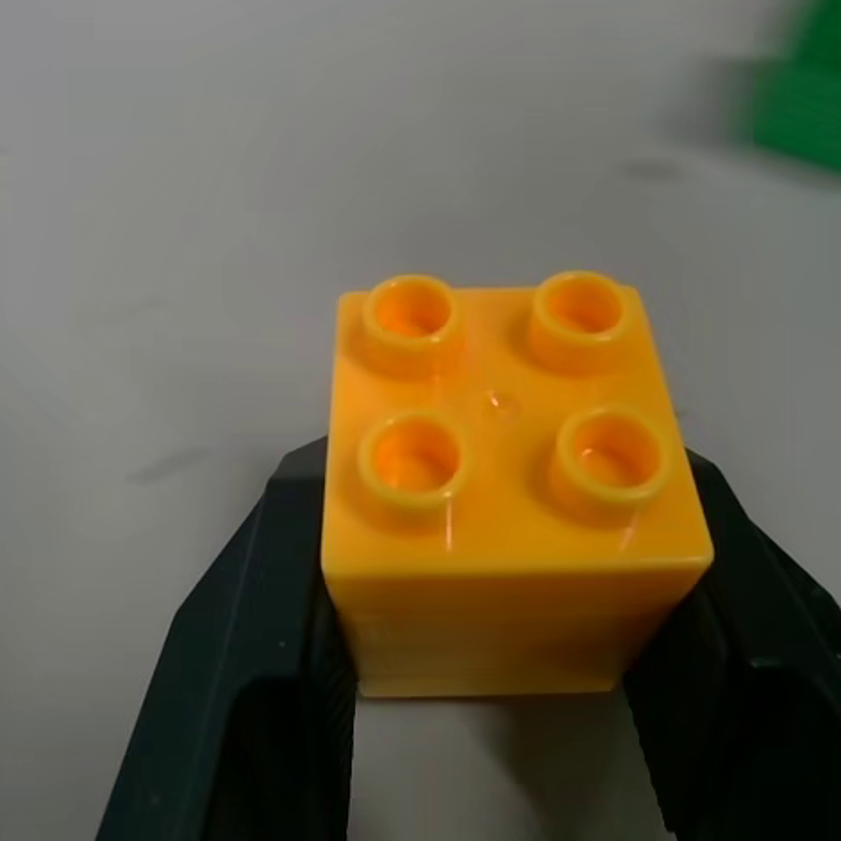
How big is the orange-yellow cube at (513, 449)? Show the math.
Real size ≈ 4.7 cm
Opposite edges: (508, 290), (521, 691)
Size in the image = √((521 − 508)² + (691 − 290)²) = 401 px
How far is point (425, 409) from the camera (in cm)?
6.6
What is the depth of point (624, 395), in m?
0.072
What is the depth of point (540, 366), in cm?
7.5
